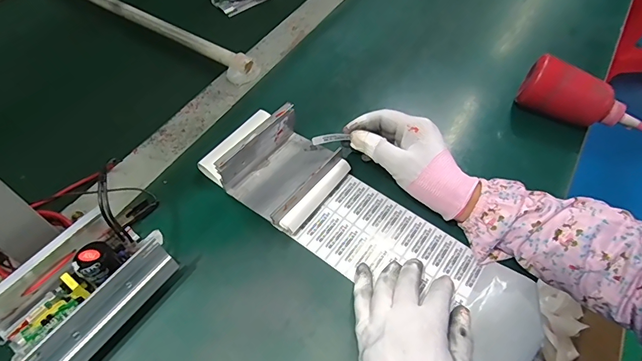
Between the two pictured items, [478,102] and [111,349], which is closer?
[111,349]

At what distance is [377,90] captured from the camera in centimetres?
54.3

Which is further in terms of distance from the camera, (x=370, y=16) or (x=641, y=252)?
(x=370, y=16)

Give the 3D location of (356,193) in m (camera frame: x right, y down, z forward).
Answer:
(0.040, 0.014, 0.446)

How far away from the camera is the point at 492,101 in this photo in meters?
0.52

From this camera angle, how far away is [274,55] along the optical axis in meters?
0.57

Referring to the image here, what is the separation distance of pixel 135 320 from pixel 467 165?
393mm

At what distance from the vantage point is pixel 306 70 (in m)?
0.55

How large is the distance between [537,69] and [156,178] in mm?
471

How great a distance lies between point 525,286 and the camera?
383 millimetres

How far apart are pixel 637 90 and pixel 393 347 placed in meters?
1.91

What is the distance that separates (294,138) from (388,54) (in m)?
0.22

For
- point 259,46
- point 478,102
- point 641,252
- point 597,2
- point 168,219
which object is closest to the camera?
point 641,252

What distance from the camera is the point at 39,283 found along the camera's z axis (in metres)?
0.35

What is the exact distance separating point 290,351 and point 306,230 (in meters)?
0.12

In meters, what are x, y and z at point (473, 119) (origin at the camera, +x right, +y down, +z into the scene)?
(0.194, -0.077, 0.507)

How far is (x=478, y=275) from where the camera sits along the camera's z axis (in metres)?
0.39

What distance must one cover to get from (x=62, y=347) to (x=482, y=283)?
364mm

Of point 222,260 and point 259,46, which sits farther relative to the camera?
point 259,46

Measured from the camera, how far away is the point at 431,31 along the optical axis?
61.4 centimetres

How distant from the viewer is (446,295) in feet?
1.12

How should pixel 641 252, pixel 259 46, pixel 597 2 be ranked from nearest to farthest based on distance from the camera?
pixel 641 252 → pixel 259 46 → pixel 597 2

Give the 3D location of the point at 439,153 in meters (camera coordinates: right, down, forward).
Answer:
(0.118, -0.027, 0.394)
